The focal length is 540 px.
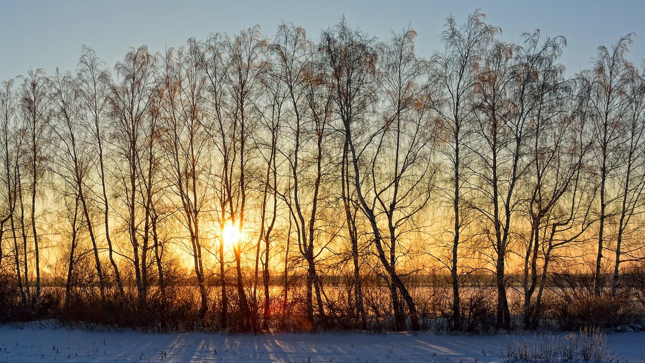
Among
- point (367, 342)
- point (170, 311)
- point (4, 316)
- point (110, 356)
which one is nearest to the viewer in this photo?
point (110, 356)

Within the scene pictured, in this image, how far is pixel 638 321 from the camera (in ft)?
71.3

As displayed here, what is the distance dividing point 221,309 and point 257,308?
62.9 inches

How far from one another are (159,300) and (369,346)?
927 cm

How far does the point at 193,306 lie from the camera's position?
22136 mm

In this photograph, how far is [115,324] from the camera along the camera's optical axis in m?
22.1

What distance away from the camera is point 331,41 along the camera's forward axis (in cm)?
2156

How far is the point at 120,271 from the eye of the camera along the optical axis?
25154 millimetres

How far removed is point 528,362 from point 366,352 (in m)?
5.40

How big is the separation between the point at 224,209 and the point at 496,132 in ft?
37.7

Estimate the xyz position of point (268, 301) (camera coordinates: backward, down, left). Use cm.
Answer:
(-2120, 469, 210)

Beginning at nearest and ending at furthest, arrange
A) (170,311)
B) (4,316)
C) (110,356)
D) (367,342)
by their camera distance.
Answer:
(110,356) → (367,342) → (170,311) → (4,316)

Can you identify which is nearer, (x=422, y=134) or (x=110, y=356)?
(x=110, y=356)

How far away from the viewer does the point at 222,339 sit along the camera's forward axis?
63.5 ft

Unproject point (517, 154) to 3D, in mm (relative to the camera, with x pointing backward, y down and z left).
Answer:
(-21374, -1079, -7797)

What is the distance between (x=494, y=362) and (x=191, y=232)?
567 inches

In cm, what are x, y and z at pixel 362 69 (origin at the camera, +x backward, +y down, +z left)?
(-2157, -450, -159)

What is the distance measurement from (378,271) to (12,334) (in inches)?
585

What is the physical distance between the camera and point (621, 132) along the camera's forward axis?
905 inches

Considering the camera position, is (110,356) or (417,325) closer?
(110,356)

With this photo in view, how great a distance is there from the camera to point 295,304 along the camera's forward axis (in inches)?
826

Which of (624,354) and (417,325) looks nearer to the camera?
(624,354)

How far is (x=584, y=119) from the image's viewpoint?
22.8 m
